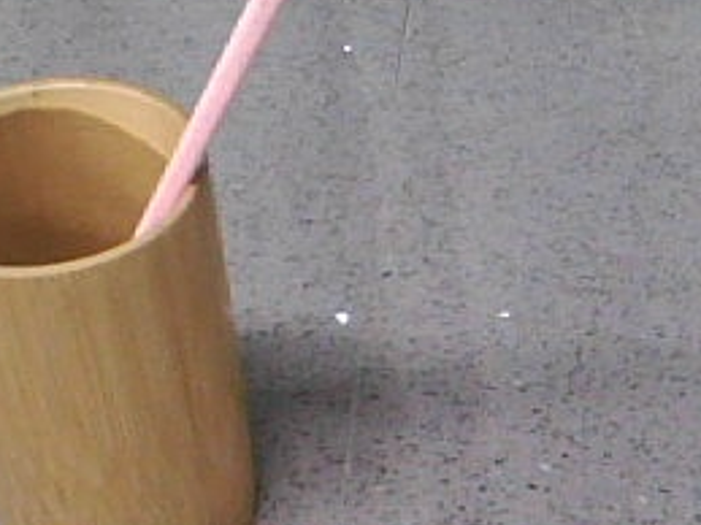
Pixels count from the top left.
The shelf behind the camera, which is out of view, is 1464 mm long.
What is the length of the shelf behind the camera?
1464 mm.

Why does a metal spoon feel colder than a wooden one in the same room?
Metal conducts heat away from your hand faster than wood does.

Need depth of the spot at (529,504) from the camera. Round it.
41 cm.

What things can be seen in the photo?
A bamboo holder, a pink stick and a speckled grey surface are in view.

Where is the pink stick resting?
The pink stick is resting in the bamboo holder, leaning against its rim.

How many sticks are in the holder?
One.

Can you see whether the yellow-brown bamboo holder located at (79,353) or the spot at (672,255) is farther from the camera?
The spot at (672,255).

Camera-to-pale pink chopstick located at (253,36) range? Round it.
30 cm.

